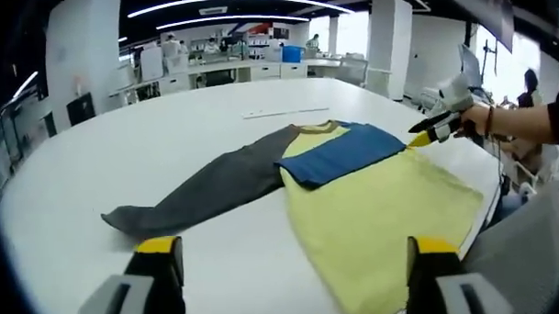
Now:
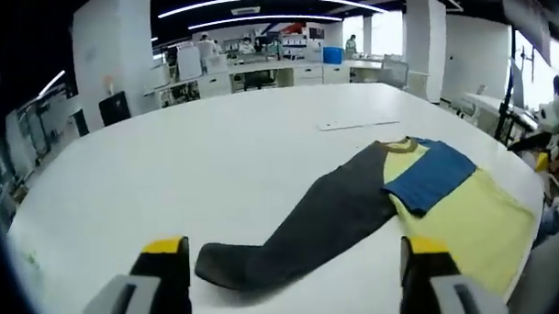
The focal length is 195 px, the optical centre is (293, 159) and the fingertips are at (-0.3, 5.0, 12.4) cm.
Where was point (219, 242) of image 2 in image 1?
[132, 205]
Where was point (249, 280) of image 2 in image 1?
[141, 229]
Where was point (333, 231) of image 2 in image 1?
[216, 197]
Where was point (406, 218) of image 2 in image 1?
[291, 188]
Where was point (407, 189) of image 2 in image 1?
[304, 164]
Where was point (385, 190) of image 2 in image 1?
[277, 164]
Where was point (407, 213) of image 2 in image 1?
[294, 184]
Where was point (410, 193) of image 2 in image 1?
[307, 167]
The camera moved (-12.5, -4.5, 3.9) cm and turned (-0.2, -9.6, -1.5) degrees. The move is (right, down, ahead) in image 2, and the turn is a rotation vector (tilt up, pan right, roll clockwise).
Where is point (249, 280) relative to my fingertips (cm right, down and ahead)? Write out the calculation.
Match in image 1: (141, 229)
Lens distortion: too large to triangulate
Estimated depth: about 18.3 cm
Right of the camera: about -4.9 cm
Down from the camera: about 13.6 cm
Offset = (right, down, depth) - fingertips = (-4.9, 13.6, 18.3) - (-0.3, 5.0, 12.4) = (-4.6, 8.6, 5.9) cm
Would the fingertips close on that exact spot? no
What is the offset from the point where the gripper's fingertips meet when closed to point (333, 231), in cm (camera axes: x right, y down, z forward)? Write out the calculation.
Match in image 1: (216, 197)
Lens distortion: too large to triangulate
Estimated depth: about 24.9 cm
Right of the camera: about 5.5 cm
Down from the camera: about 9.9 cm
Offset = (right, down, depth) - fingertips = (5.5, 9.9, 24.9) - (-0.3, 5.0, 12.4) = (5.8, 4.9, 12.5) cm
Would the fingertips close on that exact spot? no
